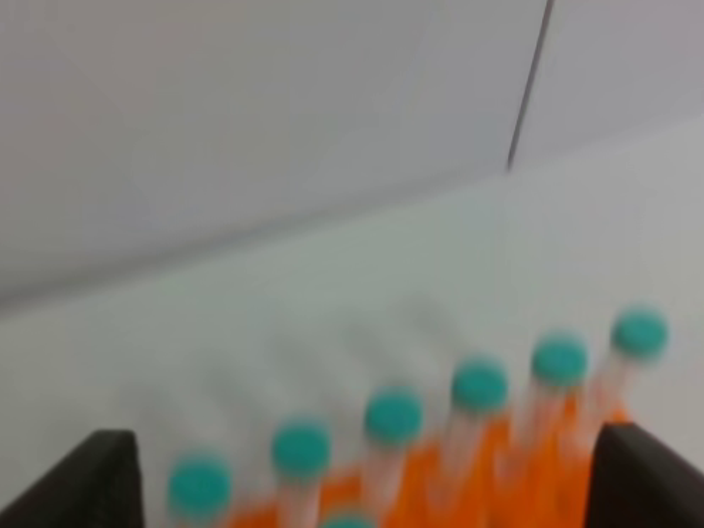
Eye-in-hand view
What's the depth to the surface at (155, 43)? Around 39 cm
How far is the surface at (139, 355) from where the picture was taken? Around 44 cm
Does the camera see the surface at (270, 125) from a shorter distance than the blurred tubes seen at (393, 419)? No
